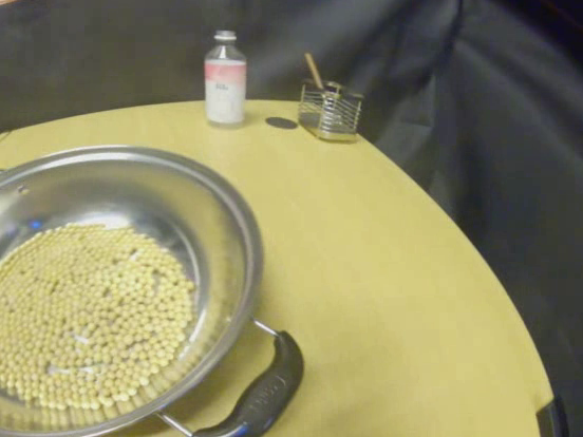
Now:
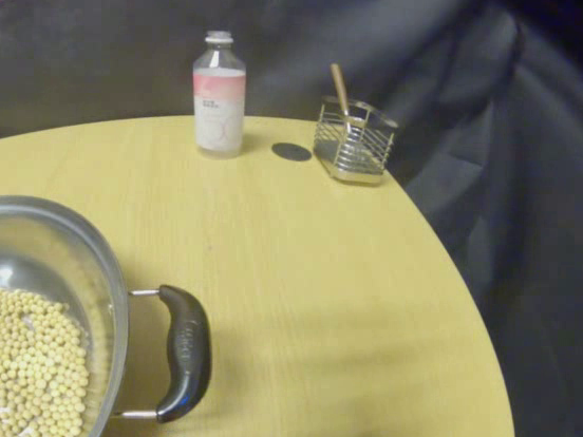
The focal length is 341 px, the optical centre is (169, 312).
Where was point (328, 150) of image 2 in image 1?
[312, 119]
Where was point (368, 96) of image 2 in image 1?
[334, 77]
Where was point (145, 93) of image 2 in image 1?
[150, 84]
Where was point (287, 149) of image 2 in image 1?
[277, 121]
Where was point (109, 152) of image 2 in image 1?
[132, 131]
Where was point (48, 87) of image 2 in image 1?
[63, 80]
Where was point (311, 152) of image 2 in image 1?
[296, 122]
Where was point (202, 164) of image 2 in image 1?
[213, 135]
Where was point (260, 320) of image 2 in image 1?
[307, 226]
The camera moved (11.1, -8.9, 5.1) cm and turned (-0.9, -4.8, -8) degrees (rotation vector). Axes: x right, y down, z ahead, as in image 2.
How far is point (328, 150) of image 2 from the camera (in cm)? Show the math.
Same point in image 1: (312, 119)
Lens distortion: too large to triangulate
Depth ≈ 35.0 cm
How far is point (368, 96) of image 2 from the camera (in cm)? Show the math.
Same point in image 1: (334, 77)
Lens distortion: too large to triangulate
Depth ≈ 39.4 cm
